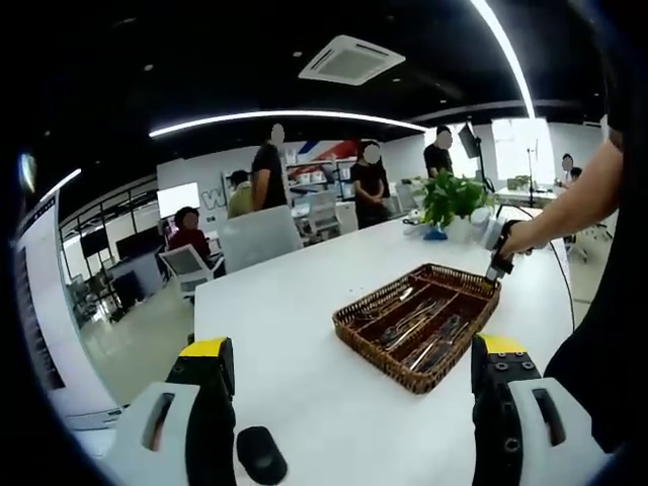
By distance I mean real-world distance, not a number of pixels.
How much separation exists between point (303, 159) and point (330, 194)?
2.959 m

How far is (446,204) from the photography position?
2.667 feet

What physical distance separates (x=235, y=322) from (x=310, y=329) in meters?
0.242

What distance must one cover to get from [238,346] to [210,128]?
4.636 metres

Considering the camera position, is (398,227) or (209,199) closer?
(398,227)

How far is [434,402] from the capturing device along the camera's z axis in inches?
9.66

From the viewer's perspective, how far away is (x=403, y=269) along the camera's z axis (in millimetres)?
726

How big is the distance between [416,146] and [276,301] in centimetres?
600.0

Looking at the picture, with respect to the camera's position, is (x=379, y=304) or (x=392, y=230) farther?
(x=392, y=230)

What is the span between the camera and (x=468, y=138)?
1719 mm

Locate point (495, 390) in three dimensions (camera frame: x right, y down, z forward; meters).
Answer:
(0.056, 0.052, 0.051)

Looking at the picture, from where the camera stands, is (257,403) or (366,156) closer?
(257,403)

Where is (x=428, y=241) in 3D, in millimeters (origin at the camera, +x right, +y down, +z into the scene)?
(398, -39, 969)

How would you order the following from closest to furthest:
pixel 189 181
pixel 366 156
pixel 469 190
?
pixel 469 190
pixel 366 156
pixel 189 181

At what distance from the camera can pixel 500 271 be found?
35.6 cm

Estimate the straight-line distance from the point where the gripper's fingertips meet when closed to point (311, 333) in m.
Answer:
0.381

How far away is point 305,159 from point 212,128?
2.635 metres

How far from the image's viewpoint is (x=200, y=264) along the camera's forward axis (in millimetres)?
1595

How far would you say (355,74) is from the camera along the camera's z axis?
78.25 inches

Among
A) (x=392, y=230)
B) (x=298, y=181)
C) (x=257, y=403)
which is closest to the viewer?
(x=257, y=403)

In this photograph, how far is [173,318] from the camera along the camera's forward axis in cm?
205.8

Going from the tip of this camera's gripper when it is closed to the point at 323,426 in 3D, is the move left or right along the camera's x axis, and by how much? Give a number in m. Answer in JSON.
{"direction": "left", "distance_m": 0.030}

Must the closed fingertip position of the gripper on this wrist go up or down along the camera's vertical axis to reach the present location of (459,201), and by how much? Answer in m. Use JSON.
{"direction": "up", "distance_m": 0.244}

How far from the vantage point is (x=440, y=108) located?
12.638 ft

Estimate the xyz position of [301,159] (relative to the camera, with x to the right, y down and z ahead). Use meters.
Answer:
(-1.165, -2.379, 5.223)

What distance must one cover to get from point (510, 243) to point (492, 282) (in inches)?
4.20

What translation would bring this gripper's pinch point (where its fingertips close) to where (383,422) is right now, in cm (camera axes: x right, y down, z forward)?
(5.8, 20.1, 10.8)
